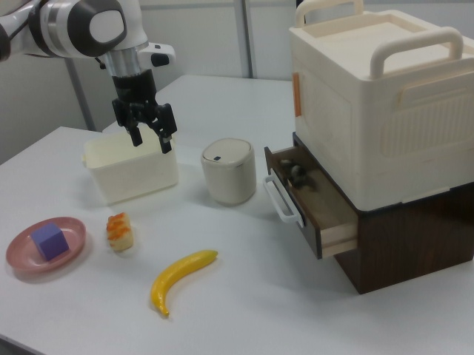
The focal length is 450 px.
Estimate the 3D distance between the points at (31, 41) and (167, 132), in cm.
27.6
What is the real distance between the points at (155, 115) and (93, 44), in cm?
20.8
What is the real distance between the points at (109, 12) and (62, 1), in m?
0.073
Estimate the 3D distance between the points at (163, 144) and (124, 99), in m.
0.116
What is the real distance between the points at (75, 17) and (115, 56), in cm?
11.9
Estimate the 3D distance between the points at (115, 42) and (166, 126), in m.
0.182
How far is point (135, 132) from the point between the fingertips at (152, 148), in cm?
5.1
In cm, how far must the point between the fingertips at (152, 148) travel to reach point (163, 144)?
5.3
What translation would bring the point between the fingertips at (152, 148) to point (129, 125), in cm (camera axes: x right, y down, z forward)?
-4.2, -4.6, -2.0
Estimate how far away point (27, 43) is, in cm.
74.2
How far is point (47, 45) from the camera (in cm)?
73.0
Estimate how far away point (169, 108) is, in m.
0.859
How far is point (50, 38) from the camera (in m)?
0.713
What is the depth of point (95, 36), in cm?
70.5
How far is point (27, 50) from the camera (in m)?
0.750
